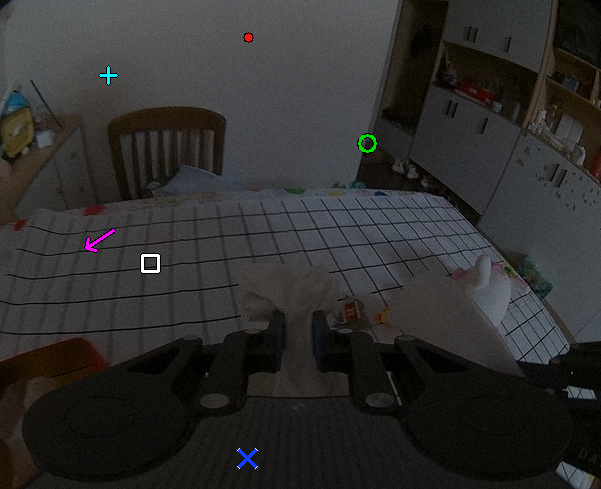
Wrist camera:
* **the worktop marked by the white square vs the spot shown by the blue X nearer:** The spot shown by the blue X.
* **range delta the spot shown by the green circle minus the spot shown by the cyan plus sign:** 214.6 centimeters.
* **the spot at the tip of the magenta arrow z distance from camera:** 34.0 centimeters.
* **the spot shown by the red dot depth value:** 80.4 centimeters.
